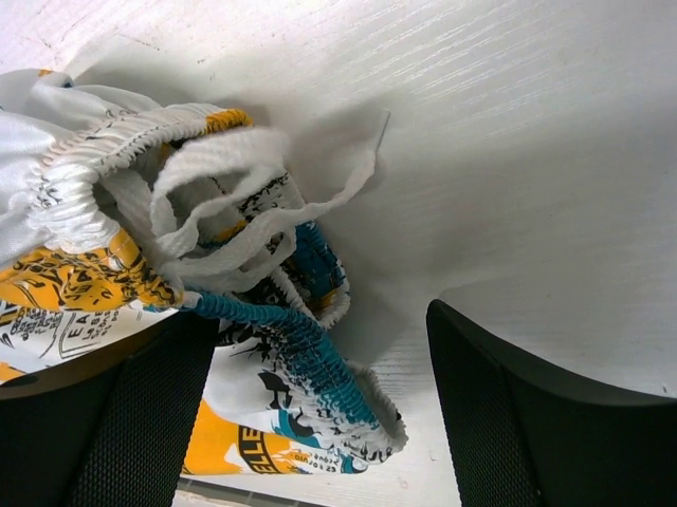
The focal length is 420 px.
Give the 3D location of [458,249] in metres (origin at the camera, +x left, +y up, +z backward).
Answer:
(-0.039, 0.004, -0.134)

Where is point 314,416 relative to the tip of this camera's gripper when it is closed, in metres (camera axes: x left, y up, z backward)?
(0.003, -0.041, -0.003)

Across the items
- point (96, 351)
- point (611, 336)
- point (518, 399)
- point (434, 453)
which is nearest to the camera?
point (518, 399)

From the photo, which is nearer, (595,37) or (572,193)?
(595,37)

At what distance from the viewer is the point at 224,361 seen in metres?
0.162

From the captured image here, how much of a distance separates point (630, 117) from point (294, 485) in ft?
1.076

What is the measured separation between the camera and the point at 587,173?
0.349 feet

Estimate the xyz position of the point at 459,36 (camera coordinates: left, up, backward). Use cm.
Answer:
(-2.9, 5.3, -9.7)

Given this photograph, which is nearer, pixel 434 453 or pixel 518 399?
pixel 518 399

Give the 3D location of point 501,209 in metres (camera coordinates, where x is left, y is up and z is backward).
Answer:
(-0.048, 0.015, -0.121)

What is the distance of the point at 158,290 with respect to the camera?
9.9 cm

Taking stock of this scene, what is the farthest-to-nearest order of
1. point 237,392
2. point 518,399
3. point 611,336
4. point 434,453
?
1. point 434,453
2. point 237,392
3. point 611,336
4. point 518,399

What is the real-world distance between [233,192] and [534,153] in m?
0.082

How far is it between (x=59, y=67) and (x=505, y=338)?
0.184m

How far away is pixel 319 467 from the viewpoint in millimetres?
176

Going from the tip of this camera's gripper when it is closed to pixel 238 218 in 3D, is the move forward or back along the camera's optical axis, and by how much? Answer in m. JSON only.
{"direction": "back", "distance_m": 0.031}

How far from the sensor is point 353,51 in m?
0.107

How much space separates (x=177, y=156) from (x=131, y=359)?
4.8cm

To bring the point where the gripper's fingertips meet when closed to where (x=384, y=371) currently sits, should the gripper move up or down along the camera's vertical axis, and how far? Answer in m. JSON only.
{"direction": "down", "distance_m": 0.034}

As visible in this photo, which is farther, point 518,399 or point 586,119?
point 586,119

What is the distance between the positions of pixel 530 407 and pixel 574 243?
0.069 meters

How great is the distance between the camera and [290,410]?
0.156m

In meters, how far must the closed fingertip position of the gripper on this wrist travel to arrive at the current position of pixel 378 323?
0.032

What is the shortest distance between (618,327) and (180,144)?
0.468ft

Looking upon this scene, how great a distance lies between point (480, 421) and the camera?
0.304 feet

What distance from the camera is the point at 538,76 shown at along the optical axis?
9.7cm

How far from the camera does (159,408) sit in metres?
0.100
